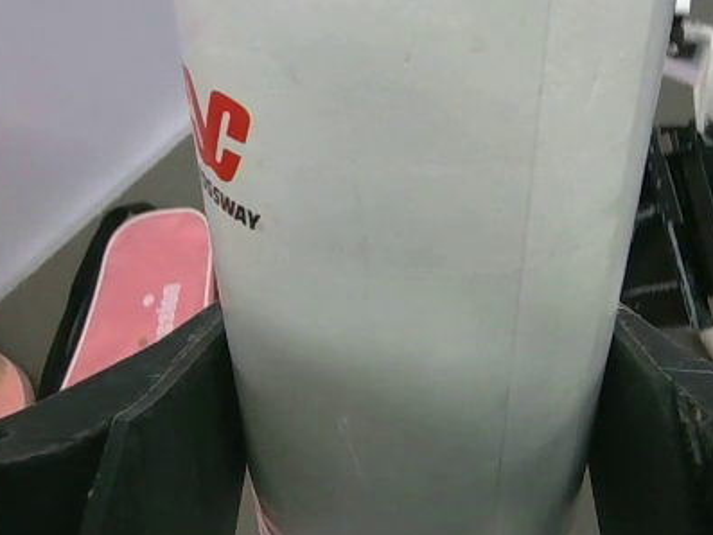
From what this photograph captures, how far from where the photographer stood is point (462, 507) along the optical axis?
0.335 feet

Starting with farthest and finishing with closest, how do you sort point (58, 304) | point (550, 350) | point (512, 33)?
point (58, 304) > point (550, 350) > point (512, 33)

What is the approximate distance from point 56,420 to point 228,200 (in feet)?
0.106

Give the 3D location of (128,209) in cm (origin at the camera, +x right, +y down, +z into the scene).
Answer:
(-21.0, -5.5, 66.4)

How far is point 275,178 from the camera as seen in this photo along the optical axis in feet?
0.260

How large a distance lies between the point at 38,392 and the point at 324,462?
0.549 m

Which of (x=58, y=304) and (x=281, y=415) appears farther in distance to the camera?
(x=58, y=304)

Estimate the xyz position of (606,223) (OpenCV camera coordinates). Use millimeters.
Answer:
(30, -5, 83)

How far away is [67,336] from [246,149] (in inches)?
22.95

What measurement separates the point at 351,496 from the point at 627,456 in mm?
41

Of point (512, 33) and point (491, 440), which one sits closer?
point (512, 33)

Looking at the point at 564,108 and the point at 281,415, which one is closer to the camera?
the point at 564,108

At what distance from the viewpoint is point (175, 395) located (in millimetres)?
98

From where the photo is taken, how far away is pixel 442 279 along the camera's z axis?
3.14 inches

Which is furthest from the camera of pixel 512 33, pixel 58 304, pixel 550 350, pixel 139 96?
pixel 139 96

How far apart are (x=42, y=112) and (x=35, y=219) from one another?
0.364 ft

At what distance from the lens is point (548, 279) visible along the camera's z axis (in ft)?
0.270

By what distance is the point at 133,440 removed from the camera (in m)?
0.085

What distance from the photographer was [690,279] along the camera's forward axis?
1.062 feet

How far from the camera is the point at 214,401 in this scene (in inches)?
4.52

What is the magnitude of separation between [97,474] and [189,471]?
0.029 metres

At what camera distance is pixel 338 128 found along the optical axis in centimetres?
7.2

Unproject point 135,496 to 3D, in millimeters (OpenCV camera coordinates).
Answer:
(-26, 27, 86)
